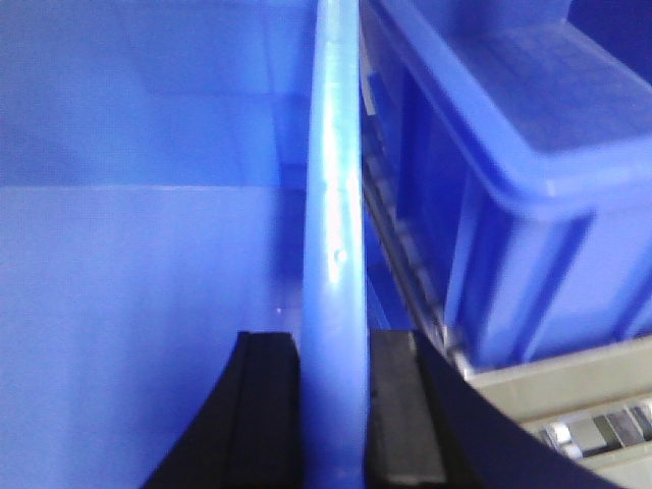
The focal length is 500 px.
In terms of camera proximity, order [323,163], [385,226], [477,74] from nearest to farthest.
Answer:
[323,163], [385,226], [477,74]

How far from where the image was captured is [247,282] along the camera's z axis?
0.304 m

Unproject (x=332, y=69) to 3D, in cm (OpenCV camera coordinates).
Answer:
(0.2, -5.5, 17.5)

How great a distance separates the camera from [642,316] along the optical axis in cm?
31.2

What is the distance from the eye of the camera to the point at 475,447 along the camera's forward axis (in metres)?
0.072

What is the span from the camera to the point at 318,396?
9.2 cm

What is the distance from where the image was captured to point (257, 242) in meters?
0.322

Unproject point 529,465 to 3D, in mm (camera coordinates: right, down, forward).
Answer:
(27, 32, 68)

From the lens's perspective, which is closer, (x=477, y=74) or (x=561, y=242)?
(x=561, y=242)

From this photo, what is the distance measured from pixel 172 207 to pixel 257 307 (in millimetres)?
92

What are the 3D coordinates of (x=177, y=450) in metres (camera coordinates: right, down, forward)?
(-0.022, 0.033, 0.075)

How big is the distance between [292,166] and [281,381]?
0.810 feet

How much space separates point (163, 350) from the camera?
27.9 centimetres

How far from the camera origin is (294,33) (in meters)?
0.242

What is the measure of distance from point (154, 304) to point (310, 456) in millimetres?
230

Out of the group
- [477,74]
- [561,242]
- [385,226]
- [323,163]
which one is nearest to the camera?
[323,163]

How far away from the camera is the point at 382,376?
0.312ft

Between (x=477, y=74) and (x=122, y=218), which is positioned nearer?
(x=122, y=218)

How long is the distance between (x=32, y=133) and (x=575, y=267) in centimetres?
30.9

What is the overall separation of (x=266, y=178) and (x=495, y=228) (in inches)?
6.12

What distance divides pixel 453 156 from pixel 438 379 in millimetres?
230

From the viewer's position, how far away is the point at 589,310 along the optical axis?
0.992 feet
